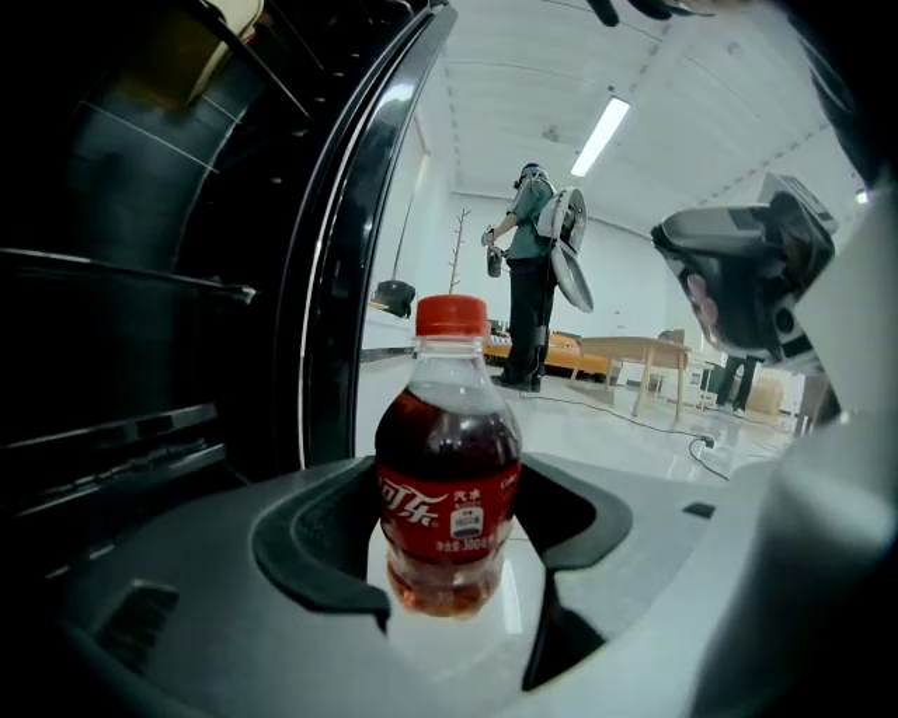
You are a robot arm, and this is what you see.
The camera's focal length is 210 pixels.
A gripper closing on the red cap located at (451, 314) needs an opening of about fifteen millimetres.
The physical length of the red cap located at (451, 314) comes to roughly twenty-six millimetres.
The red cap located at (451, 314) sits seventy-four millimetres from the camera.
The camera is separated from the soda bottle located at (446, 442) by sixty-four millimetres.
